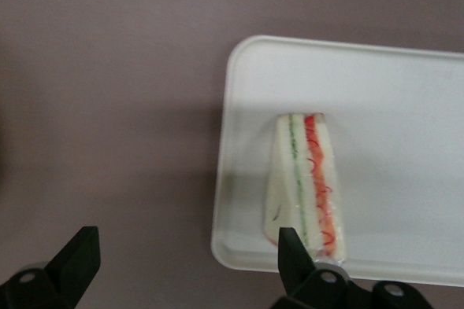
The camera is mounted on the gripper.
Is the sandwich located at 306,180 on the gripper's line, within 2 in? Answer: no
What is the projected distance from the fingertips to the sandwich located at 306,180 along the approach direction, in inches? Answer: 4.6 in
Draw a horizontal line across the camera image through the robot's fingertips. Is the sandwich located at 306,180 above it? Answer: yes
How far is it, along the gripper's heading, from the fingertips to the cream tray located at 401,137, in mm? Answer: 171 mm
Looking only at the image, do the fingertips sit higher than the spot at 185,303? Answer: yes
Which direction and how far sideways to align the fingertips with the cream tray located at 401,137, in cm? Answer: right: 21.7 cm
